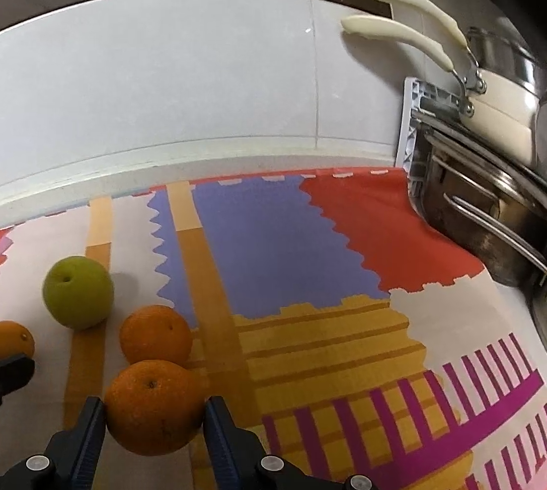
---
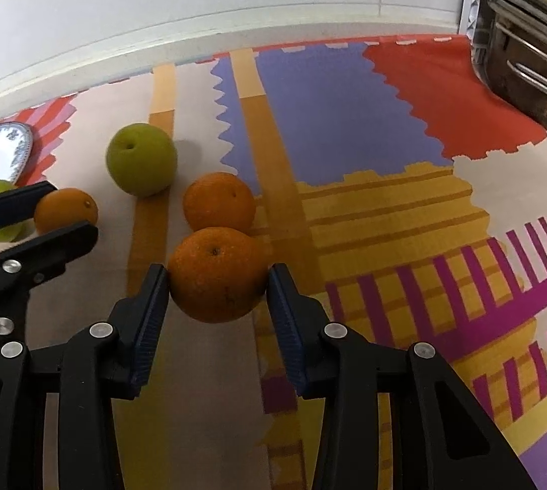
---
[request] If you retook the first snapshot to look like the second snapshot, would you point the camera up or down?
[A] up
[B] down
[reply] [B] down
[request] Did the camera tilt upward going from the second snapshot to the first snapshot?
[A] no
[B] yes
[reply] [B] yes
